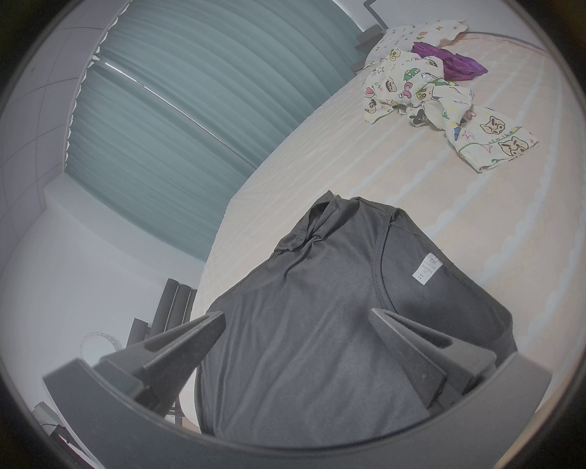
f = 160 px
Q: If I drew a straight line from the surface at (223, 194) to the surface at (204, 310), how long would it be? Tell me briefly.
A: I get 140.5cm.
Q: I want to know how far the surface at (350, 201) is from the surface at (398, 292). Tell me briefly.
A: Looks like 15.2cm.
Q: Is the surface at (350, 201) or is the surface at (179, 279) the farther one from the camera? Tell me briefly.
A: I'd go with the surface at (179, 279).
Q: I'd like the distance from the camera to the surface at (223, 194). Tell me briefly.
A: The surface at (223, 194) sits about 164.0cm away.
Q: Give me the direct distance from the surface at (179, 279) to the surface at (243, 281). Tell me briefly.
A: The distance is about 207.0cm.
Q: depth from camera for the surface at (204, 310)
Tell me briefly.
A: Roughly 52.3cm.
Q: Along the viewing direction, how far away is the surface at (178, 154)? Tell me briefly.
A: Somewhere near 126.4cm.
